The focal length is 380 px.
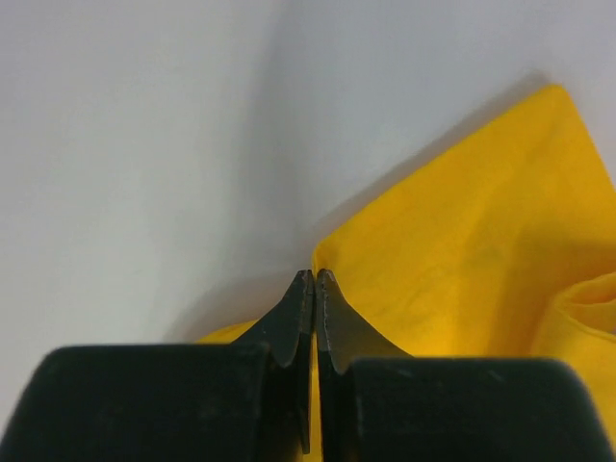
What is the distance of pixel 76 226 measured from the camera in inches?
6.30

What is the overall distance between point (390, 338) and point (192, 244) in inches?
3.74

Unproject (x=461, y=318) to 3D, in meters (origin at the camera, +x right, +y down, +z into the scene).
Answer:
(0.064, 0.038, 0.162)

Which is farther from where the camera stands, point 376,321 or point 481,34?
point 376,321

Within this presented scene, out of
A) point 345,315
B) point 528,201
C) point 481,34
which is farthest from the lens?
point 528,201

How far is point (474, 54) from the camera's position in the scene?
0.407 feet

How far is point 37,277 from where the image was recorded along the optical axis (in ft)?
0.564

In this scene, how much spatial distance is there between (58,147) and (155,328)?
0.291ft

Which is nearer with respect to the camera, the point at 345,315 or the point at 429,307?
the point at 345,315

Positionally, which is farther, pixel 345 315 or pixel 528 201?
pixel 528 201

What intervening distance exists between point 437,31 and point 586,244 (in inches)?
3.94

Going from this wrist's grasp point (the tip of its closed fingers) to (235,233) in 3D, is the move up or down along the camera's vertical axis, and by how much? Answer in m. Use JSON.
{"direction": "up", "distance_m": 0.018}

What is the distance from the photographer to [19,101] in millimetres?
142

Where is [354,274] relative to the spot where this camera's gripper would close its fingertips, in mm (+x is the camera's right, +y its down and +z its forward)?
(16, -1, 7)

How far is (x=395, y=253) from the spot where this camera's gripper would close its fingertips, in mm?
34

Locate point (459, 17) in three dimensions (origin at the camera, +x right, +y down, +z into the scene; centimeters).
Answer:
(4.7, -6.9, 12.1)

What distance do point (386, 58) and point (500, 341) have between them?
127 mm

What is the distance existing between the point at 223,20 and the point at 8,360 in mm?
200

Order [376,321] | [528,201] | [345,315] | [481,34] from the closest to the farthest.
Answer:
[345,315] → [481,34] → [528,201] → [376,321]

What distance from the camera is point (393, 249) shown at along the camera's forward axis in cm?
15.2

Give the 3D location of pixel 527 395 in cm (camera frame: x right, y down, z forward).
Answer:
(1.8, 1.4, 3.1)

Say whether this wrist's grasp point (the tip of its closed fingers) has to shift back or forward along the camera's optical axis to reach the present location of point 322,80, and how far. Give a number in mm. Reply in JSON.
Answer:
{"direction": "back", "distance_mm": 18}

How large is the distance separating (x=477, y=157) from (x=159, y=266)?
0.450 feet

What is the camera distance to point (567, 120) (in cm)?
12.9

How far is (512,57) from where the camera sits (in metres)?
0.123

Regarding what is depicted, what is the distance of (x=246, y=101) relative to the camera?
135mm

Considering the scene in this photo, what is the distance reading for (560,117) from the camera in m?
0.129
